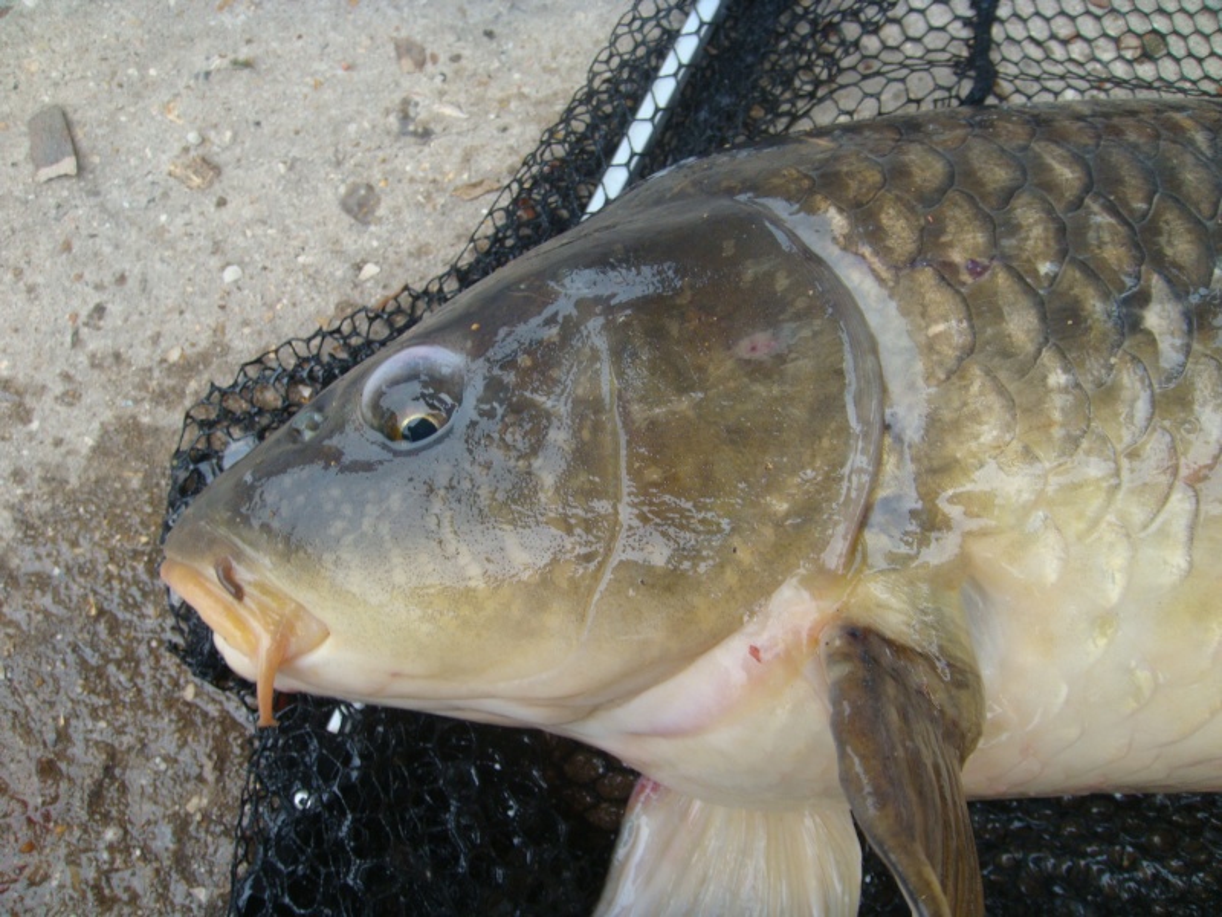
direct distance the small pebble at (51, 144)–the surface at (42, 100) - 1.5 cm
the small pebble at (51, 144) distance from lens - 38.3 cm
depth order the surface at (979, 430) vs the surface at (42, 100) - farther - the surface at (42, 100)
